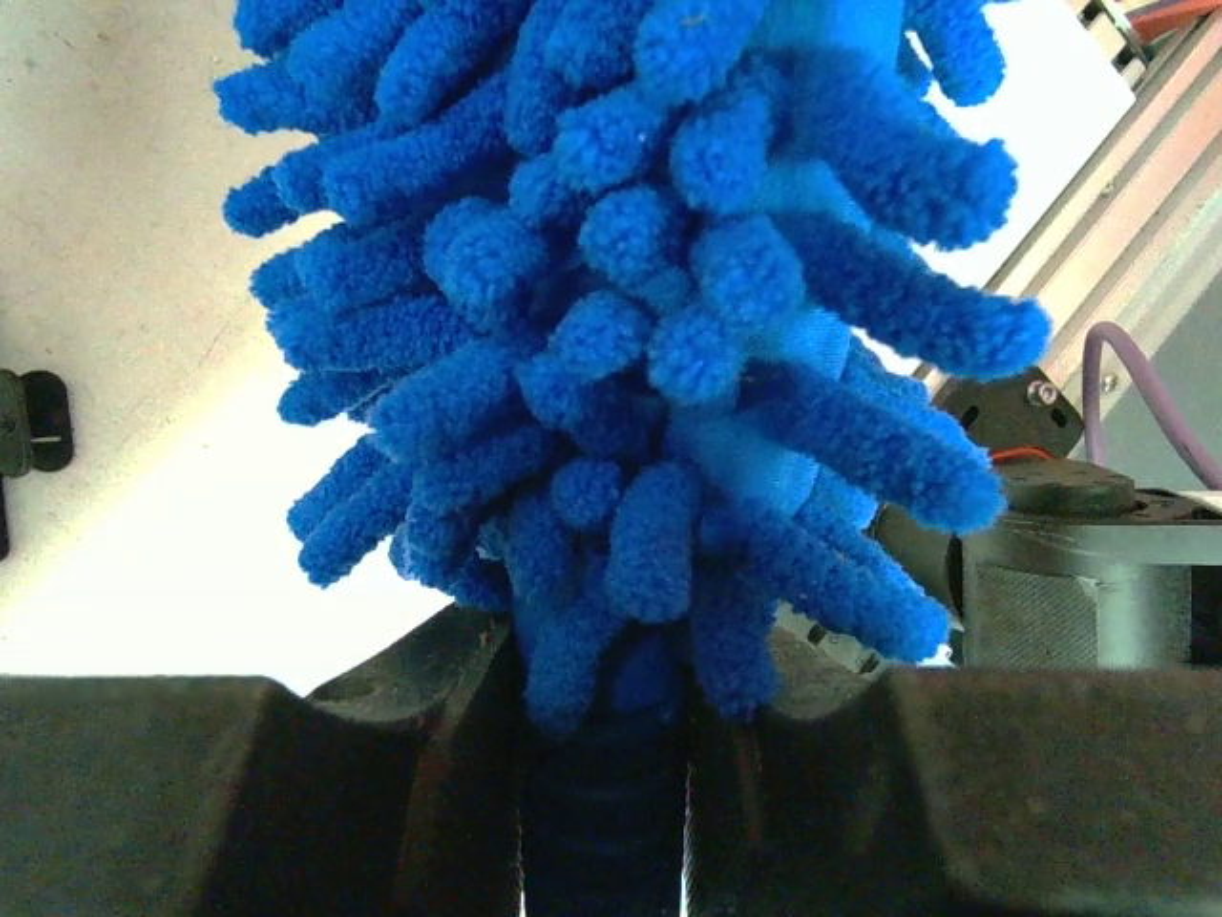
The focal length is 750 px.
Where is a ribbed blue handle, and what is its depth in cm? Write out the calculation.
Location: (604, 793)
Edge pixels: (522, 811), (684, 811)
Size in the image = 684 - 522 = 162 px
Real size ≈ 2.1 cm
Depth = focal length · real size / size in the image = 750 · 2.1 / 162 = 9.7 cm
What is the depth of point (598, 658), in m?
0.089
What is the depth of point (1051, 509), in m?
0.228
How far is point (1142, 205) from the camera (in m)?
0.370
